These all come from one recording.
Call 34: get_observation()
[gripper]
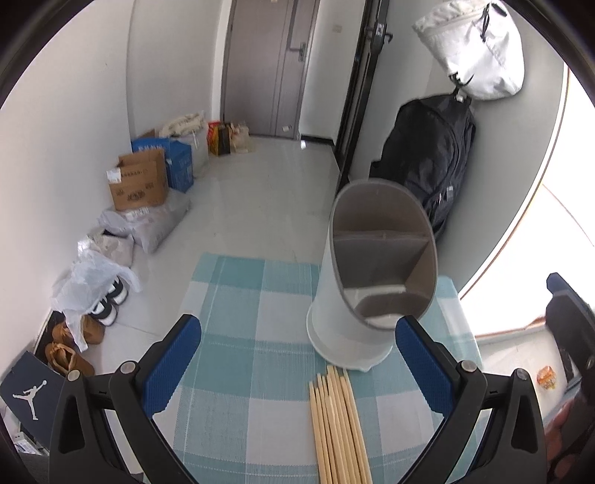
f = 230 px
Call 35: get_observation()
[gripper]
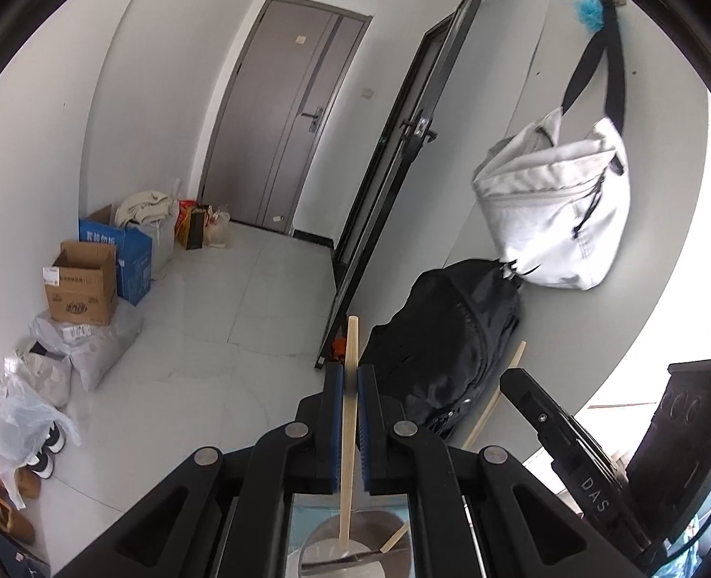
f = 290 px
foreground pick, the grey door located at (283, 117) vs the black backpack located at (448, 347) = the black backpack
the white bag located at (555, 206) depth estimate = 262mm
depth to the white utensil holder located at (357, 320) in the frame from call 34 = 170mm
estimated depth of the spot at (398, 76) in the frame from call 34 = 714mm
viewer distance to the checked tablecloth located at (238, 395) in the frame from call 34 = 202mm
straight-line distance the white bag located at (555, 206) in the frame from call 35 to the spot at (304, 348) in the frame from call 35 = 1148mm
